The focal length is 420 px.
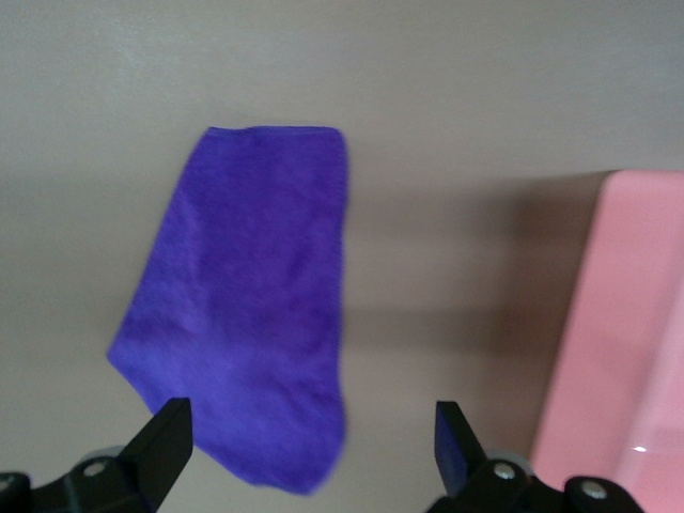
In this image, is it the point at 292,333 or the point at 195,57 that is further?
the point at 292,333

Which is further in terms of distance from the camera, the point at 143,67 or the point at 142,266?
the point at 142,266

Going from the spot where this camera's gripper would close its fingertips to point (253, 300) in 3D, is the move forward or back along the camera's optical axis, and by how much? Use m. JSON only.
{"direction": "forward", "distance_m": 0.135}

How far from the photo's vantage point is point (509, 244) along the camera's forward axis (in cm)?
28.8

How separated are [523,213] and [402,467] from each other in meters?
0.230

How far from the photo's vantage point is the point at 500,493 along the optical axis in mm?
96

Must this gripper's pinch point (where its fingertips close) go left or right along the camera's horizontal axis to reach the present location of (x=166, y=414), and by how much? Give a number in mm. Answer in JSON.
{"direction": "left", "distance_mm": 47}

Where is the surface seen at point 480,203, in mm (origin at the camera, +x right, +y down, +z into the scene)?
(92, -37, 280)

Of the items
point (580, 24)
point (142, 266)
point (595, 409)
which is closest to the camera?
point (580, 24)

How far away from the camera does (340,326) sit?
1.010 ft

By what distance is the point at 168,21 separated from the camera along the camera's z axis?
0.816ft

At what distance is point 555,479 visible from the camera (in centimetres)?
34.9

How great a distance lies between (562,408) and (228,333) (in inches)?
10.57

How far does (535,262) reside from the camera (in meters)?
0.292

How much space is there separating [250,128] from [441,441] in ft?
0.706

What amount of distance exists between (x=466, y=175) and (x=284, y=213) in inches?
4.88

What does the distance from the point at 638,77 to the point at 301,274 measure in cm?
24.9

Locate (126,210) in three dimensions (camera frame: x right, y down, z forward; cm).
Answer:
(-15.0, -3.3, 28.4)

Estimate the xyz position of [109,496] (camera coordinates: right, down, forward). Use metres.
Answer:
(-0.054, 0.055, 0.094)

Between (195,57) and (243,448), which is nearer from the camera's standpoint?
(195,57)

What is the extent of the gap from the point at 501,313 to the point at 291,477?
22.1 centimetres

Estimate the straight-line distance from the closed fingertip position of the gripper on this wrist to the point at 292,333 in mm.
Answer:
146

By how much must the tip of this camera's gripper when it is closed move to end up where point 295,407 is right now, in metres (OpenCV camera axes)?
(-0.028, 0.059, 0.162)

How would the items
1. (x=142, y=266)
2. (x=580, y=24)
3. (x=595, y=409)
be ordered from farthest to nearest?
(x=595, y=409) > (x=142, y=266) > (x=580, y=24)

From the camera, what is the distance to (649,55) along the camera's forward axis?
251 millimetres

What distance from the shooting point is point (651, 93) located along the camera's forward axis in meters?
0.257

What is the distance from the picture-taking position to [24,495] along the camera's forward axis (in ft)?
0.324
